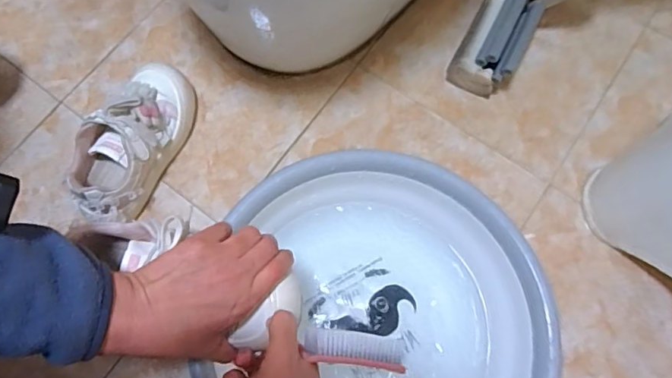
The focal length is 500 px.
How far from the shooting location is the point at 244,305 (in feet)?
1.327

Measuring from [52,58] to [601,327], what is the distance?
798mm

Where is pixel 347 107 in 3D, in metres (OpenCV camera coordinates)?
(0.014, -0.114, 0.698)

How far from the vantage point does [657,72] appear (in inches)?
29.11

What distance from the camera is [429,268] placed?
0.618 m

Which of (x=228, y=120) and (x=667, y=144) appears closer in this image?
(x=667, y=144)

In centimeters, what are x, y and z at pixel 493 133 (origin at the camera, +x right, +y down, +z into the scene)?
(21.0, -7.5, 70.2)

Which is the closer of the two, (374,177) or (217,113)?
(374,177)

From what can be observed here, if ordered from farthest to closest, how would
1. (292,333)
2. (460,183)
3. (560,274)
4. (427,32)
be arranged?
(427,32)
(560,274)
(460,183)
(292,333)

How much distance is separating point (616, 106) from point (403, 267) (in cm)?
37.4

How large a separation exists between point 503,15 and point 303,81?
0.278 meters

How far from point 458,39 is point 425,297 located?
36.5 centimetres

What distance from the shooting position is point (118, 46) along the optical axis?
0.695 m

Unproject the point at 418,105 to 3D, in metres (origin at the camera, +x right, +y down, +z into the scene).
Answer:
(0.112, -0.117, 0.707)

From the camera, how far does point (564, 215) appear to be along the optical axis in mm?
672

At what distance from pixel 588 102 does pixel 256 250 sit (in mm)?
535

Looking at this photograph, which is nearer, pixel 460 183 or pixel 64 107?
pixel 460 183

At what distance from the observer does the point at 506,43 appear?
66.0cm

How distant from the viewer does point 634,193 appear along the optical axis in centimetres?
59.7

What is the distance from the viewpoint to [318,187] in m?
0.558

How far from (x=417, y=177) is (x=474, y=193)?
0.193ft

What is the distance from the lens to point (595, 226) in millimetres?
668

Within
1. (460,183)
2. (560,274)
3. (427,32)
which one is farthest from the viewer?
(427,32)
